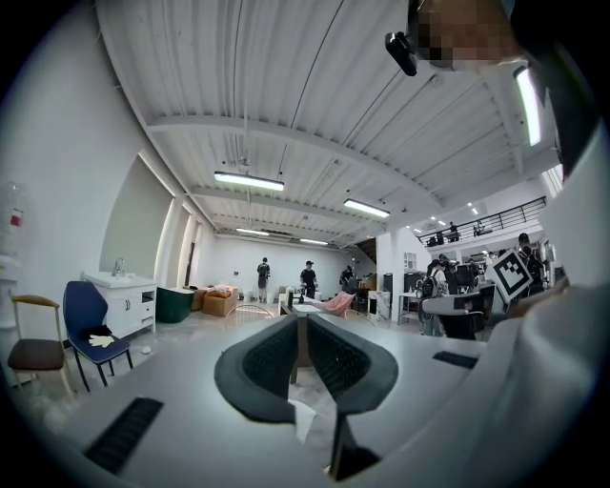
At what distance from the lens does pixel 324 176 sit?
8.002 ft

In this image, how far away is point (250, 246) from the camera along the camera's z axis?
502.8 centimetres

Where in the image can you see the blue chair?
(87, 315)

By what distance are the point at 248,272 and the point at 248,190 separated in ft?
10.168

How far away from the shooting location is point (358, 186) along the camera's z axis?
2.595 m

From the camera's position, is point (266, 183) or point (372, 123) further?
point (266, 183)

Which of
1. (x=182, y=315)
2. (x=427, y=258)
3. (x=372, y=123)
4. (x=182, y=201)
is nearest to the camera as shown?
(x=372, y=123)

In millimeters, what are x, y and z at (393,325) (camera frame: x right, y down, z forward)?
(2217, 1932, 2828)

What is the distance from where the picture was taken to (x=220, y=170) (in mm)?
2302

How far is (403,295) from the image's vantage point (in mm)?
2958

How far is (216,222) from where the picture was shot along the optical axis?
455.0 cm

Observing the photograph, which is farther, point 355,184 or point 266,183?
point 355,184

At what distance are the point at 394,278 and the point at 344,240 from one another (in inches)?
87.74

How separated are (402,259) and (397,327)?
1.869m

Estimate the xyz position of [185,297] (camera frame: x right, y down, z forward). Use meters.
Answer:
(-2.202, 1.012, 2.221)

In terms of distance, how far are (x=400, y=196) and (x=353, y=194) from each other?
107.7cm

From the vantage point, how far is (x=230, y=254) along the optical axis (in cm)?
480.7

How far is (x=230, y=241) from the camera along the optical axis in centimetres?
488.4
